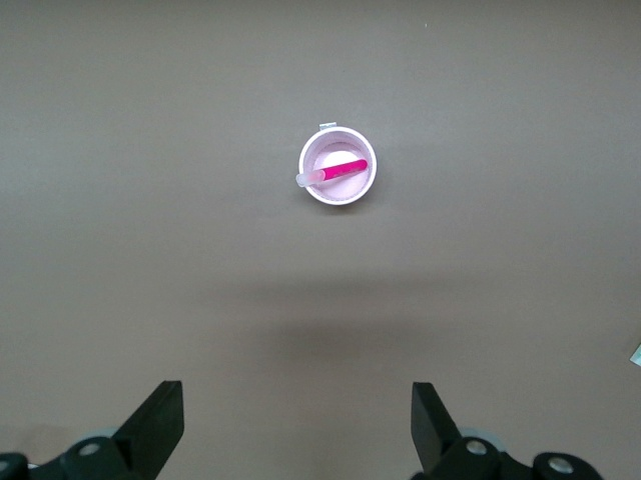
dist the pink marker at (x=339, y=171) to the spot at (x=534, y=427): 19 in.
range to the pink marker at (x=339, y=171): 19 in.
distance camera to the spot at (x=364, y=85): 20 in.
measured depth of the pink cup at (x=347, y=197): 20 in.
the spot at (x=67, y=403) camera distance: 24 in.
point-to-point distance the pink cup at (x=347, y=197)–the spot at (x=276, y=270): 6 in.
